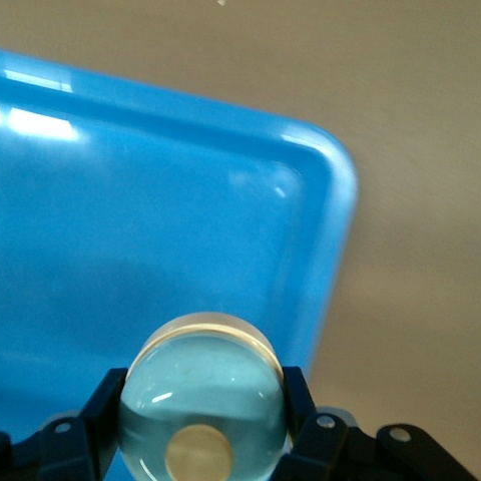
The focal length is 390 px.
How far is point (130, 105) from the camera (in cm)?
20.9
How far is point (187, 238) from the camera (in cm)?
25.1
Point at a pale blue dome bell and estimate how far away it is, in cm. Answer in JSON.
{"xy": [202, 397], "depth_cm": 11.9}
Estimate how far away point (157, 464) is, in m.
0.119
